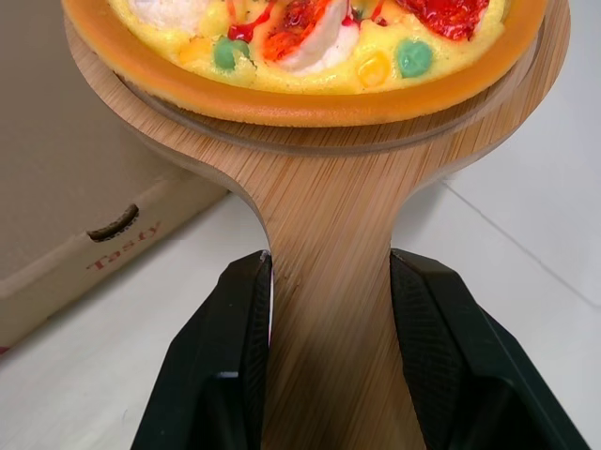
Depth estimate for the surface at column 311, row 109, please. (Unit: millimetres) 93
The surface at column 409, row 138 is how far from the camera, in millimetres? 108
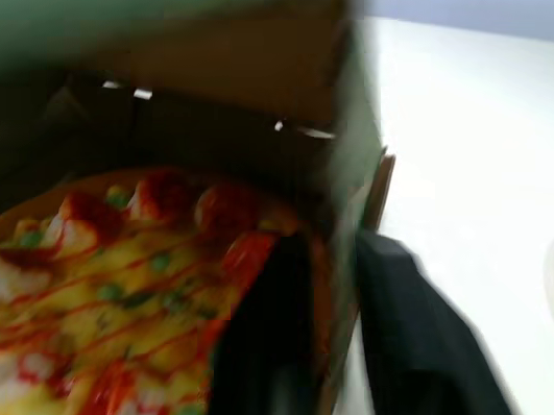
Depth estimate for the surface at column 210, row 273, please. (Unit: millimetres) 188
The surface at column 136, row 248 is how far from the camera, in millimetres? 197
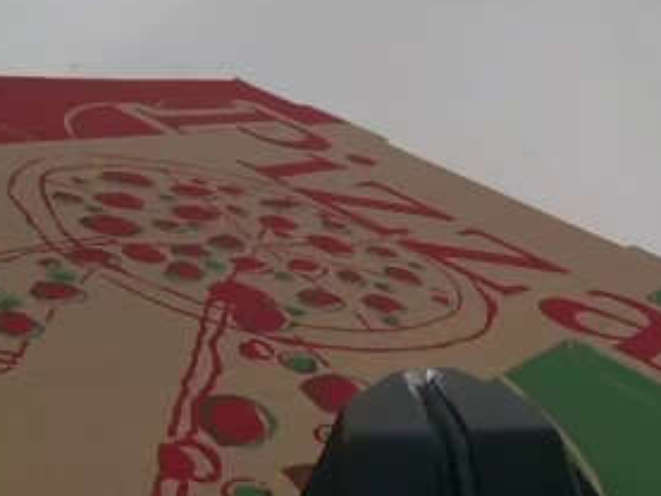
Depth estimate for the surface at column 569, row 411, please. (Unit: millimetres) 152
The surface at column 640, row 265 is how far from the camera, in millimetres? 230
